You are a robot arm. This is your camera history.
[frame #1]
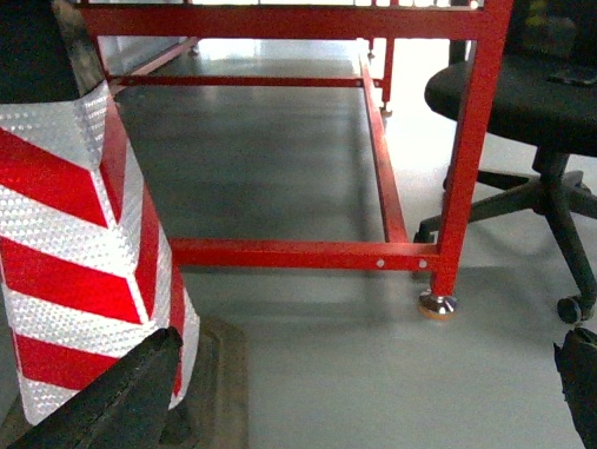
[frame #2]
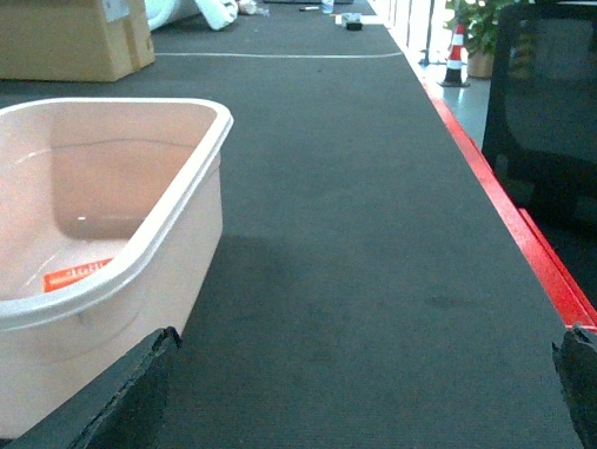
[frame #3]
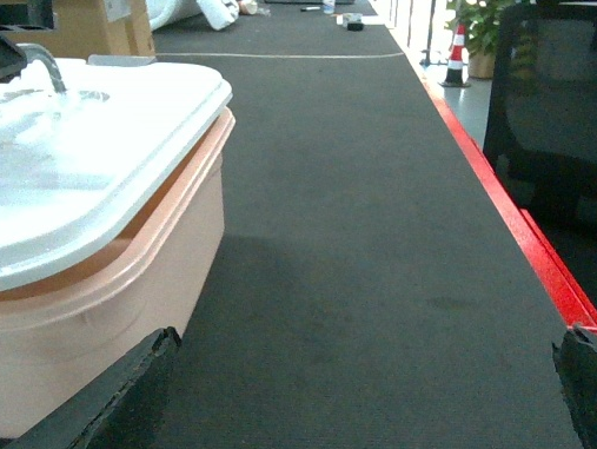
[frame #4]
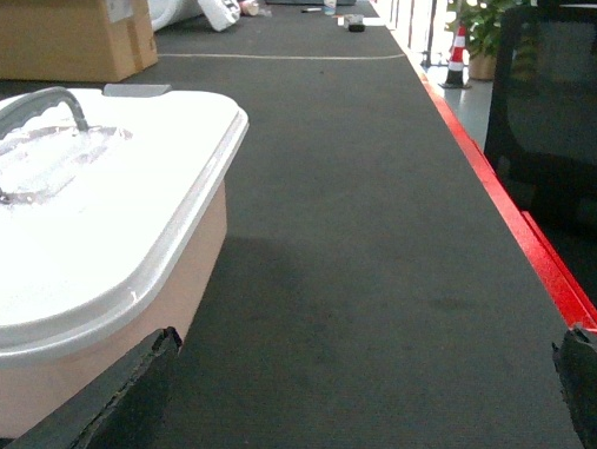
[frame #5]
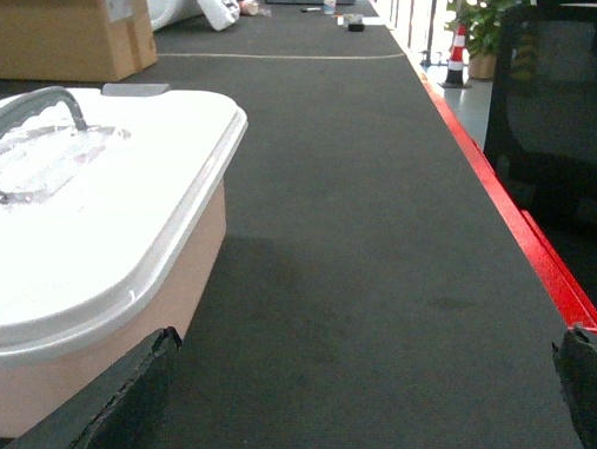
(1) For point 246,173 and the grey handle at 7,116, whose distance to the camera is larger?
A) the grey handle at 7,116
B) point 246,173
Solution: B
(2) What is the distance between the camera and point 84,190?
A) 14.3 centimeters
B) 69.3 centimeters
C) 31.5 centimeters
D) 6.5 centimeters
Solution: C
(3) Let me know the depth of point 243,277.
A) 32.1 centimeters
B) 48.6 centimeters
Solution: B
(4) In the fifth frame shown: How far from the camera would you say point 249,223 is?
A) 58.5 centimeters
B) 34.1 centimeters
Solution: A
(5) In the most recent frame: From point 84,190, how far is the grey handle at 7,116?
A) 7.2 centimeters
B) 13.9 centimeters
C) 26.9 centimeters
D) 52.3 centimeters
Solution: A
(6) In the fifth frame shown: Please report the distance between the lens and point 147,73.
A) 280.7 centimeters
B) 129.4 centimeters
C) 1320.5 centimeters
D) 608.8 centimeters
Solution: B
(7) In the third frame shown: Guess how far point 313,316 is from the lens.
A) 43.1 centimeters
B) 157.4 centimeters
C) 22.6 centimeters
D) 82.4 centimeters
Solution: A
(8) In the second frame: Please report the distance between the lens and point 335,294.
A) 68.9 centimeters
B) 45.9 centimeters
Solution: B
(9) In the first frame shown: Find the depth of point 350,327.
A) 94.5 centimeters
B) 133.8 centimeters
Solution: A
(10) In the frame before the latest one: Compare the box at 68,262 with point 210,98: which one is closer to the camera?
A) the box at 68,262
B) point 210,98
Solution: A
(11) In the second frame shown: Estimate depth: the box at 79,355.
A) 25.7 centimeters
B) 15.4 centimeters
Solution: A
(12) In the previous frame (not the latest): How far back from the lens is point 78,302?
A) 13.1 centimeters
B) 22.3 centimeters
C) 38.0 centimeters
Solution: B
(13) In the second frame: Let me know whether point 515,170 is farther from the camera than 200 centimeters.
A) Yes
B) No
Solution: B
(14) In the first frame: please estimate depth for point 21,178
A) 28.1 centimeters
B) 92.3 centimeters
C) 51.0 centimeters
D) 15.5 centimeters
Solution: C
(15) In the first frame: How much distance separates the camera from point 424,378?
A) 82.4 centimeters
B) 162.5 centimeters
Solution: A
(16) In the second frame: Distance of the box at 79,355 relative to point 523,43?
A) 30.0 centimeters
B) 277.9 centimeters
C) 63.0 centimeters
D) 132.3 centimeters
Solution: D
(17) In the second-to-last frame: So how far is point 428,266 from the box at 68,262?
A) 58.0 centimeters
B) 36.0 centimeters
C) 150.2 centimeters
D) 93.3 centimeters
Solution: B
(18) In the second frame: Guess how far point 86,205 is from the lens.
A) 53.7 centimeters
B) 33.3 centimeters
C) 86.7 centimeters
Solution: A
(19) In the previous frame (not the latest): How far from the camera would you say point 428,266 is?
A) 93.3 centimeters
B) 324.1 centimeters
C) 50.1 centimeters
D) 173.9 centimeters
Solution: C
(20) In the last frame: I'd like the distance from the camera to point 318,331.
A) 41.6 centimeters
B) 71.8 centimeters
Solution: A
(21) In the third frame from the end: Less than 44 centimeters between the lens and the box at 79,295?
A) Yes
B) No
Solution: A
